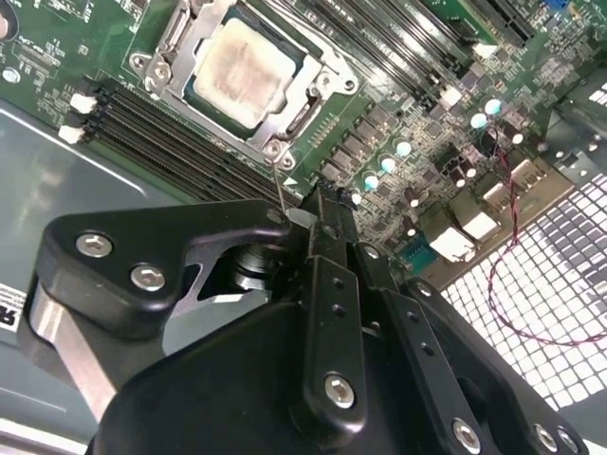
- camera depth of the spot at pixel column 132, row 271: 69 mm
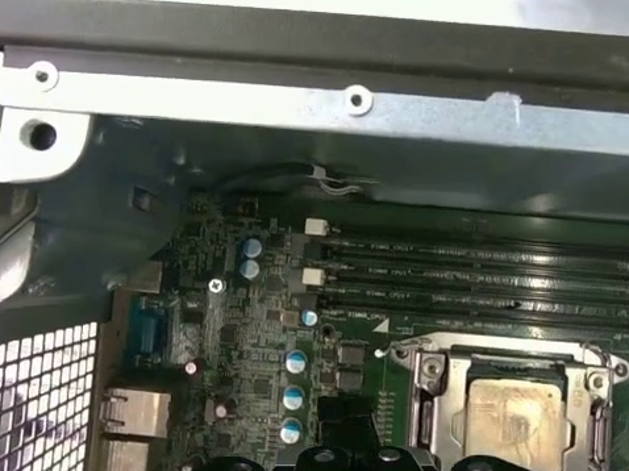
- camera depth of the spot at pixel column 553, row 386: 215 mm
